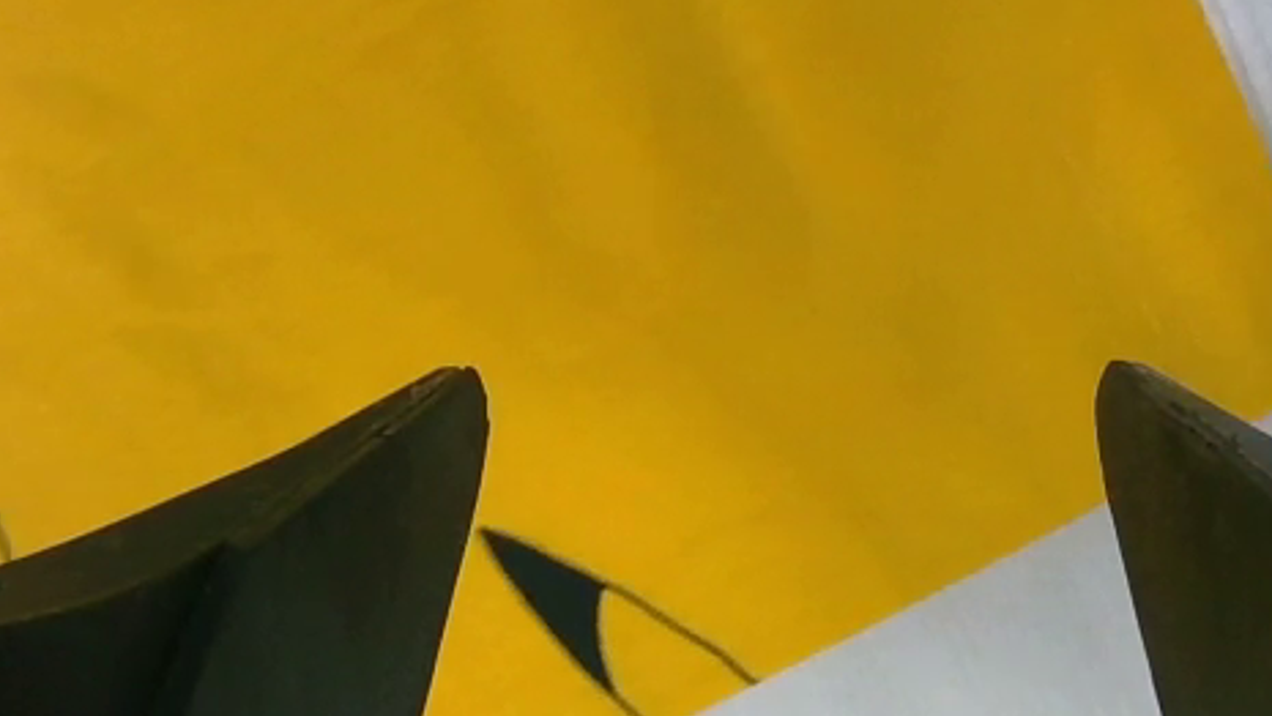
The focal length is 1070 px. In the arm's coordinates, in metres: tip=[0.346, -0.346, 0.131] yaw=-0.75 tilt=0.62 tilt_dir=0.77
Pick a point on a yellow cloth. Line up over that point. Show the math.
Yellow cloth: at (578, 6)
Spot straight below the gripper: (775, 220)
Gap right in the image ~ -0.044 m
Gap up in the image ~ 0.050 m
Image right, in the arm's axes = (cos(yaw), sin(yaw)) = (cos(-0.75), sin(-0.75)) = (0.732, -0.682)
Image up, in the arm's axes = (-sin(yaw), cos(yaw)) = (0.682, 0.732)
Move = gap right * image right + gap up * image up = -0.044 * (0.732, -0.682) + 0.050 * (0.682, 0.732) = (0.002, 0.067) m
Goal = tip + move = (0.346, -0.346) + (0.002, 0.067) = (0.348, -0.279) m
Length of the move = sqrt(0.002**2 + 0.067**2) = 0.067 m
Already lined up (within 0.02 m)? 0.067 >= 0.02, so no
